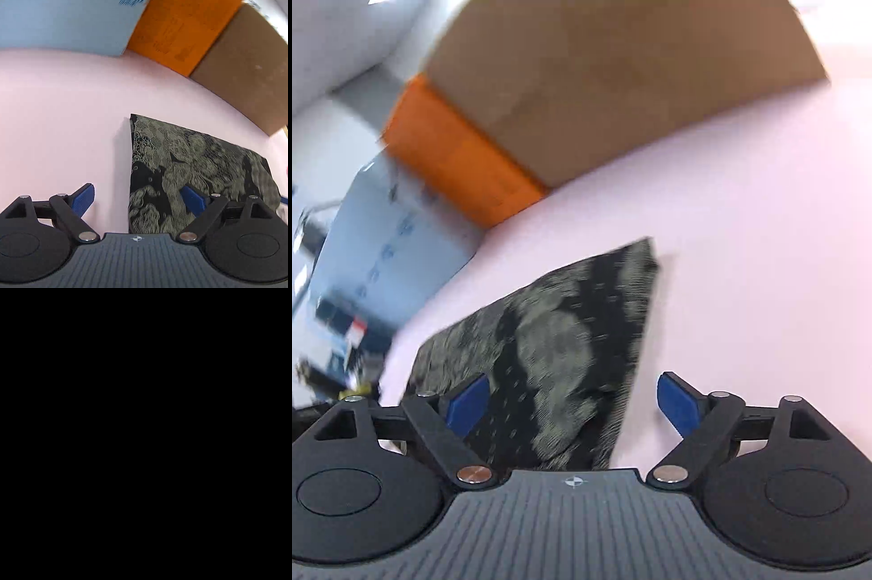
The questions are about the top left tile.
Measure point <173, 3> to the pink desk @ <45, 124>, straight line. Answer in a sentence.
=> The 3D distance between point <173, 3> and the pink desk @ <45, 124> comes to 13.2 inches.
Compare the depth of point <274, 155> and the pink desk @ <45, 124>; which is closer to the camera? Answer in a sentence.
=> In the comparison between point <274, 155> and the pink desk @ <45, 124>, the closer to the camera is the pink desk @ <45, 124>.
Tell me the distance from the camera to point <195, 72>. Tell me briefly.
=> Point <195, 72> has a depth from the camera of 15.5 inches.
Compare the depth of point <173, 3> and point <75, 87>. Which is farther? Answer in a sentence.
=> Ranking point <173, 3> and point <75, 87> by depth, the farther comes out as point <173, 3>.
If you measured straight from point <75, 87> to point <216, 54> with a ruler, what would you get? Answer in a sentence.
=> Point <216, 54> lies at a distance from point <75, 87> of about 13.0 inches.
